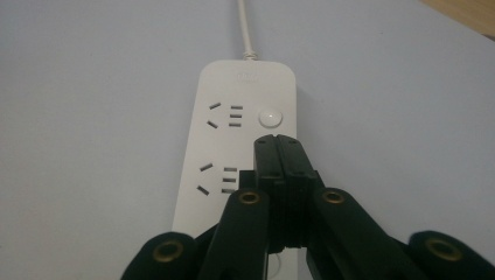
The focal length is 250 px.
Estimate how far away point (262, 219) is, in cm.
6.4
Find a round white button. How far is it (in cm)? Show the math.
Location: (270, 114)
Edges: (259, 118), (281, 118)
Span in pixels = 281 - 259 = 22 px
Physical span: about 1.4 cm
Depth = focal length * physical span / span in pixels = 250 * 1.4 / 22 = 15.9 cm
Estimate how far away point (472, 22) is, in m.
0.228
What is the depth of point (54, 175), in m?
0.177
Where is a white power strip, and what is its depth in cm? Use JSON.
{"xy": [244, 105], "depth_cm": 16.1}
